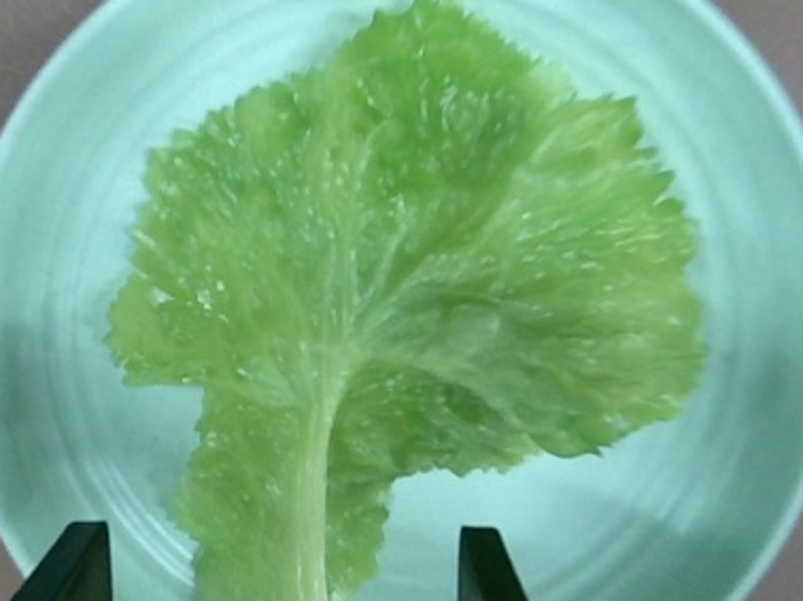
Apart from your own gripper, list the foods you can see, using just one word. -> Lettuce
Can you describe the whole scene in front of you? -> I'm looking down at a round, pale turquoise dish with a large green leaf spread across it. The leaf has a ruffled edge and a pale central stem running toward the bottom of the view. Two dark gripper fingers show along the bottom edge, and a brownish surface is visible at the corners.
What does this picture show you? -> A green, frilly-edged leaf is lying on a pale turquoise round dish, with the dark tips of my gripper at the bottom of the view.
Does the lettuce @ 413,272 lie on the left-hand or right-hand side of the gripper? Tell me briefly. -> Right, as far as I can tell.
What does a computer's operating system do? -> It manages the computer's hardware and lets other programs run on it.
